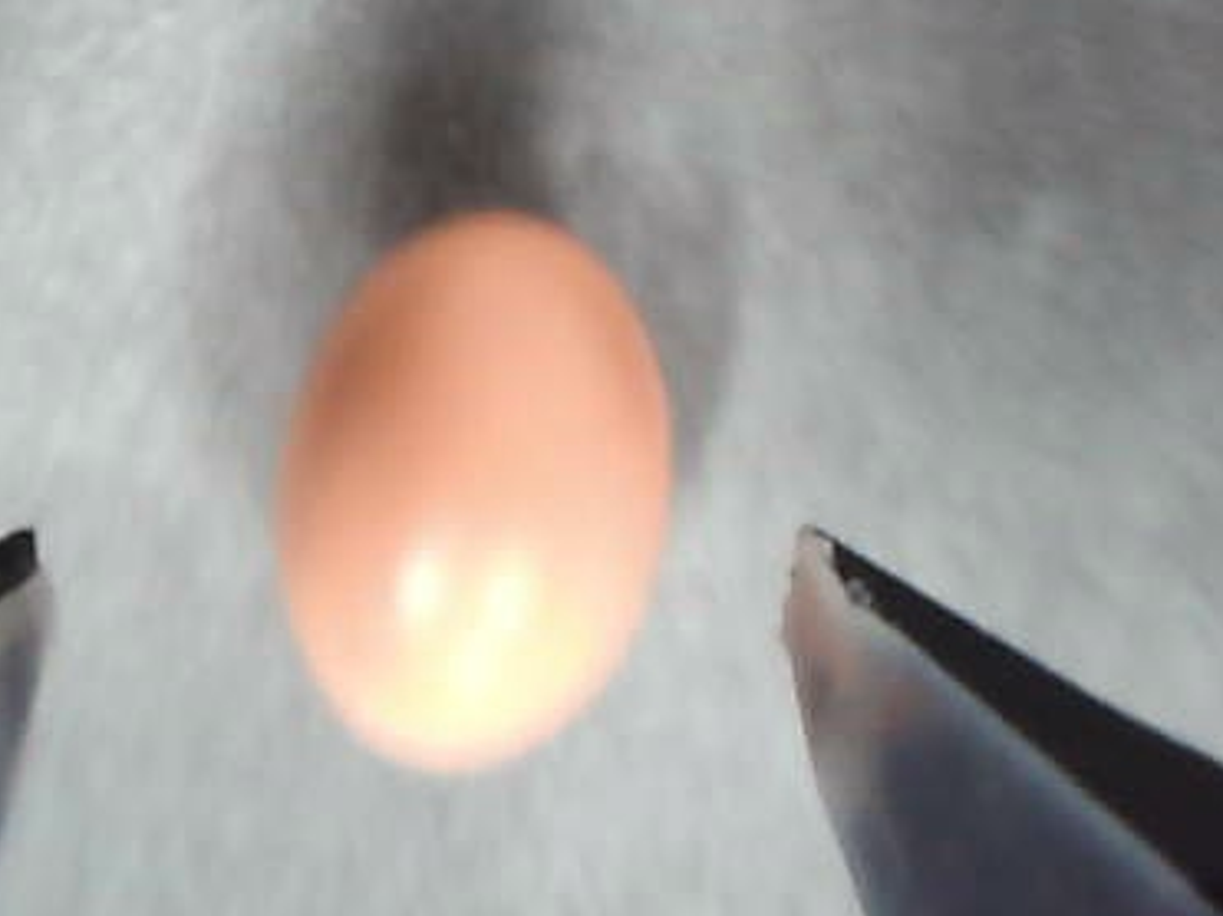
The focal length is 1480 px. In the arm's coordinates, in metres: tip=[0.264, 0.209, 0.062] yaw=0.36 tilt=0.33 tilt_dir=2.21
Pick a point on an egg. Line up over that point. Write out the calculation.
Egg: pixel (482, 486)
Going straight down, the gripper lands at: (434, 531)
Gap right in the image ≈ 0.005 m
Gap up in the image ≈ 0.005 m
Image right, in the arm's axes = (cos(yaw), sin(yaw)) = (cos(0.36), sin(0.36)) = (0.936, 0.352)
Image up, in the arm's axes = (-sin(yaw), cos(yaw)) = (-0.352, 0.936)
Move = gap right × image right + gap up × image up = 0.005 × (0.936, 0.352) + 0.005 × (-0.352, 0.936) = (0.003, 0.006) m
New position = tip + move = (0.264, 0.209) + (0.003, 0.006) = (0.267, 0.215) m
Distance to move = √(0.003² + 0.006²) = 0.007 m
Lined up to begin with (within 0.02 m)? 0.007 < 0.02, so yes
